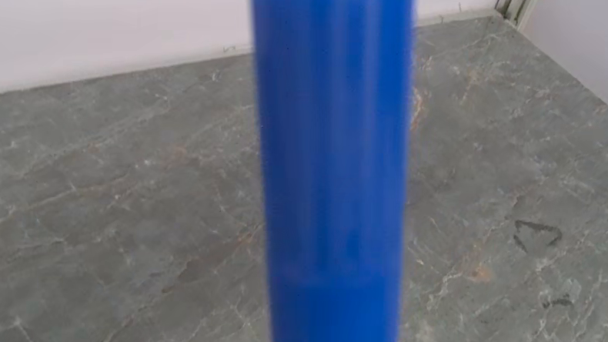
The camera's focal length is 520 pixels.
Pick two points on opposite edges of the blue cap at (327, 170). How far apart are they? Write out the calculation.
Real span ≈ 1.3 cm
Edge pixels: (262, 170), (405, 170)
Span in the image = 405 − 262 = 143 px
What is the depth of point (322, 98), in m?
0.043
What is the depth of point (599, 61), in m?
0.651
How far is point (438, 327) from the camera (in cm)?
36.2
